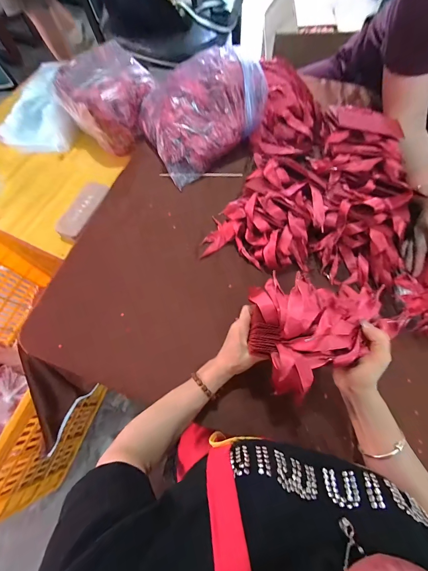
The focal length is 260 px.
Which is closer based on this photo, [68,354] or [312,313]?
[312,313]

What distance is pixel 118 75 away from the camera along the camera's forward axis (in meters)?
0.627

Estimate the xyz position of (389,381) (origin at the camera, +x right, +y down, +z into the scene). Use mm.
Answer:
(315, 173, 474)

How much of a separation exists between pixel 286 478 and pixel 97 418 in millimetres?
897

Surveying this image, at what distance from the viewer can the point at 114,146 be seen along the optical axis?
2.337ft

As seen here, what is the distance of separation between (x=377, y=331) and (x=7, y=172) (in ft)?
3.121

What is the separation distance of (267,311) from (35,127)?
865mm

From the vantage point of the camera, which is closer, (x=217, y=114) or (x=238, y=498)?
(x=238, y=498)

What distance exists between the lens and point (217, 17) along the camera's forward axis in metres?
1.071

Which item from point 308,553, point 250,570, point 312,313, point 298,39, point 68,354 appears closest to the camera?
point 250,570

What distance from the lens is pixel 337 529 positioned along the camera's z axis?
0.690 ft

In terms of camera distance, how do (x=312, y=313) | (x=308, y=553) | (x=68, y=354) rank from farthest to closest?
(x=68, y=354) → (x=312, y=313) → (x=308, y=553)

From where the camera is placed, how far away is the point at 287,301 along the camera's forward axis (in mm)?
339

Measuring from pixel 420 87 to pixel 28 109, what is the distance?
42.65 inches

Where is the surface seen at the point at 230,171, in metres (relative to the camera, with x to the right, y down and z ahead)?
(0.041, -0.285, 0.657)

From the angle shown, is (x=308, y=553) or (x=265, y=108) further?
(x=265, y=108)

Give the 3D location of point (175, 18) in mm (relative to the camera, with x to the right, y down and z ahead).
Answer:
(-144, -993, 980)

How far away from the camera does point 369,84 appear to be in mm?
828

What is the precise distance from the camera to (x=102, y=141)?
2.292 ft

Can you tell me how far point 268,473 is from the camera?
0.763 feet

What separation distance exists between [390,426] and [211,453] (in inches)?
9.38

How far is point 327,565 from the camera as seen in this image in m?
0.176

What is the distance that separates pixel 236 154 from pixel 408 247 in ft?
1.491
